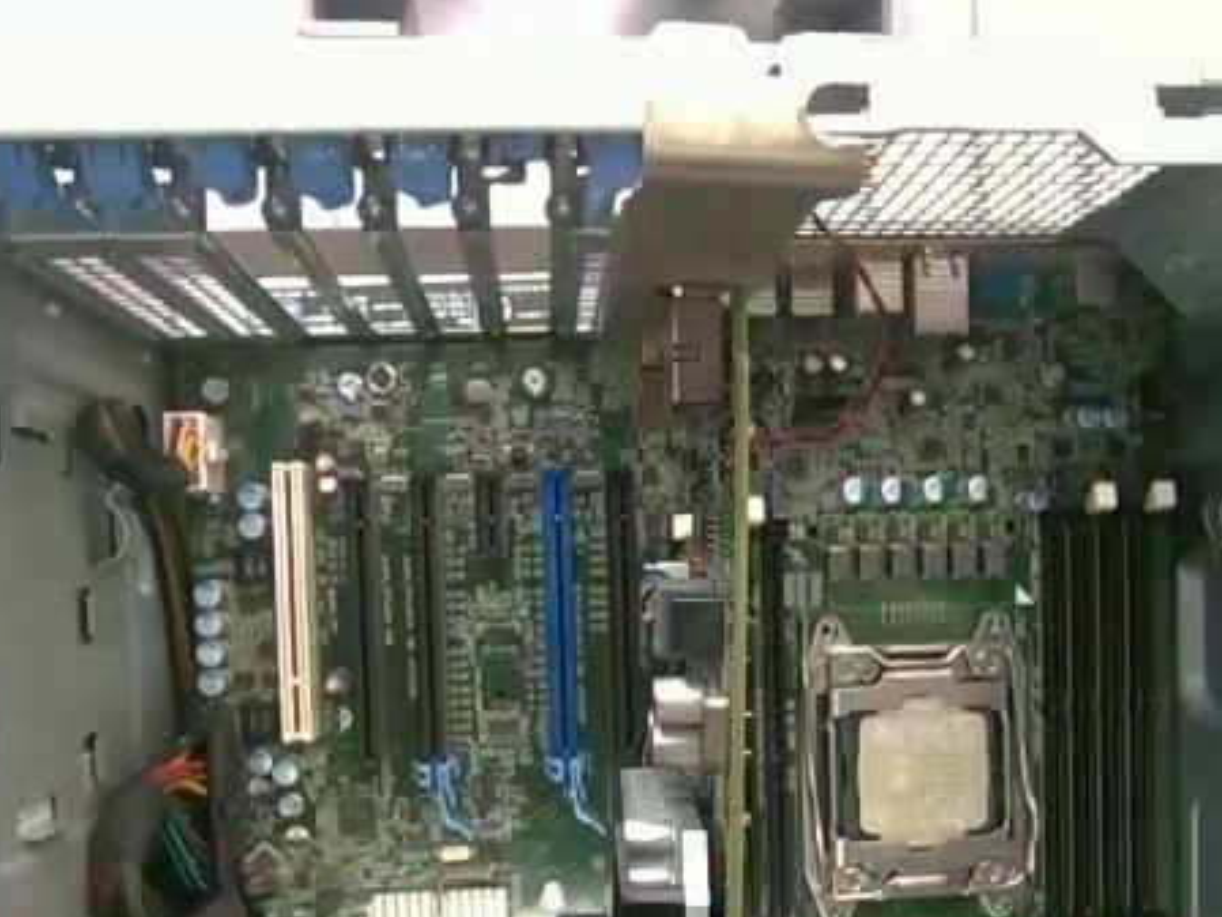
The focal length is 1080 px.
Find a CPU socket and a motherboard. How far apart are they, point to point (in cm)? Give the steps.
CPU socket: at (921, 804), depth ≈ 34.7 cm
Motherboard: at (453, 540), depth ≈ 34.2 cm
Difference in the image plane ≈ 17.3 cm
Depth difference = 34.7 - 34.2 = 0.5 cm
Distance = √(difference in the image plane² + depth difference²) = √(17.3² + 0.5²) = 17.3 cm
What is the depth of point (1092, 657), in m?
0.354
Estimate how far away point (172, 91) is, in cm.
18.6
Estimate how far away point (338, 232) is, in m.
0.237
